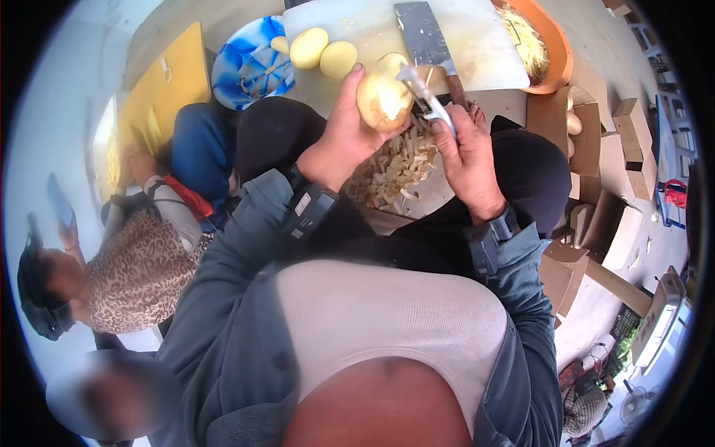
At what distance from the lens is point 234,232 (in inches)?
10.23

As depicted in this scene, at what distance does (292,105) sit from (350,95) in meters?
0.110

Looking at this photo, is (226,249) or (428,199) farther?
(428,199)

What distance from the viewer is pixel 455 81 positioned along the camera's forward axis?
37.8 cm

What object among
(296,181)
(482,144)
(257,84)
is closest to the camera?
(482,144)

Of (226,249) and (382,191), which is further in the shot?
(382,191)

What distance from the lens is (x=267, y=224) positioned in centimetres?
25.3

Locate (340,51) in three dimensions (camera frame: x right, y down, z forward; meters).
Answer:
(-0.027, -0.328, 0.364)

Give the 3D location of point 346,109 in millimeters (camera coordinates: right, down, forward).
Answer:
(-8, -126, 246)

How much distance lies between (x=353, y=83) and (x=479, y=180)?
0.598ft

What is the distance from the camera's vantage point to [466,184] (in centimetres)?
22.9

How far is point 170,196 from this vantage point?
0.453m

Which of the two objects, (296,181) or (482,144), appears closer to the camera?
(482,144)

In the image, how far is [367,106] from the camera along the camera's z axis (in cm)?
24.4

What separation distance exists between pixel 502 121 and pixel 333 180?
67.7 centimetres

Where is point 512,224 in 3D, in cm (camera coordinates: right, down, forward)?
(19.0, 0.9, 22.7)

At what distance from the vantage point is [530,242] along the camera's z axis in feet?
0.745

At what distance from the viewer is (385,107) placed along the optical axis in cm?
24.0

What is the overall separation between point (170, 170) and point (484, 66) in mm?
840

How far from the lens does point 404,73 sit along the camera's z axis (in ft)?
0.618

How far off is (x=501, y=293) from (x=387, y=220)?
468 millimetres

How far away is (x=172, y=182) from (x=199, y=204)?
129mm

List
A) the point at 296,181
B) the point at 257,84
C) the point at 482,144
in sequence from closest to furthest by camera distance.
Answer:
the point at 482,144, the point at 296,181, the point at 257,84
